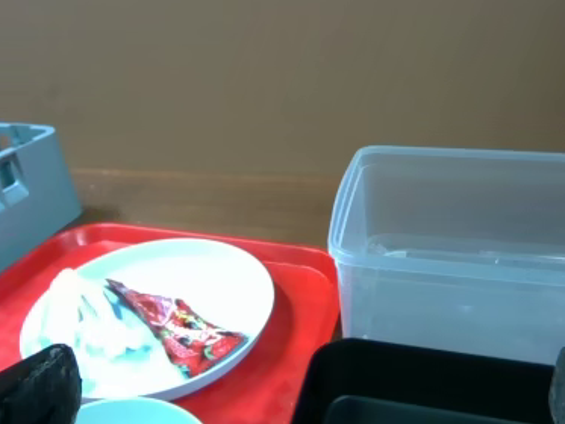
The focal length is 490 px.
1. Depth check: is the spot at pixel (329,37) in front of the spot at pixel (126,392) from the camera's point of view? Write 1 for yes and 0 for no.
0
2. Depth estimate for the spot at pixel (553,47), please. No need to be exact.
about 50 cm
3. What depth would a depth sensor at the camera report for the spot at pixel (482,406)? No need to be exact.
about 30 cm
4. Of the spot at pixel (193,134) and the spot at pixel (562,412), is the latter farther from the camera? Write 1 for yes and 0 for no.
0
